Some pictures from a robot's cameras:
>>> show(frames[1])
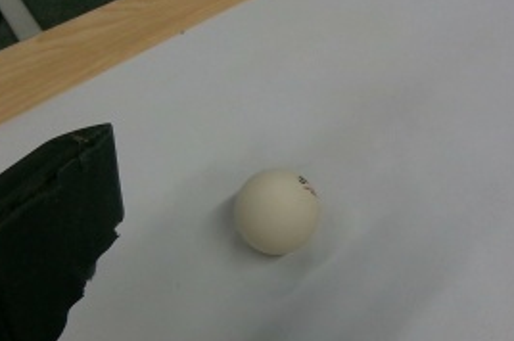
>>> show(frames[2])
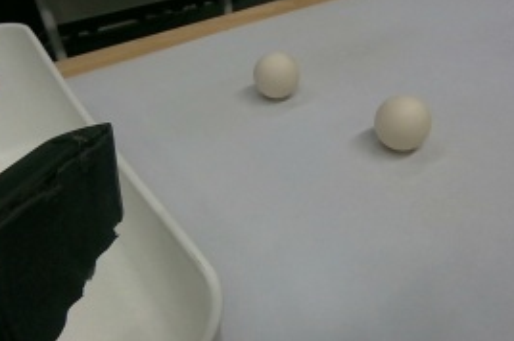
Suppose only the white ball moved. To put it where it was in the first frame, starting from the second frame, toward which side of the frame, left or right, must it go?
left
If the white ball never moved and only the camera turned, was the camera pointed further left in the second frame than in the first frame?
yes
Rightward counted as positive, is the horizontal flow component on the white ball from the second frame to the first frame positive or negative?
negative
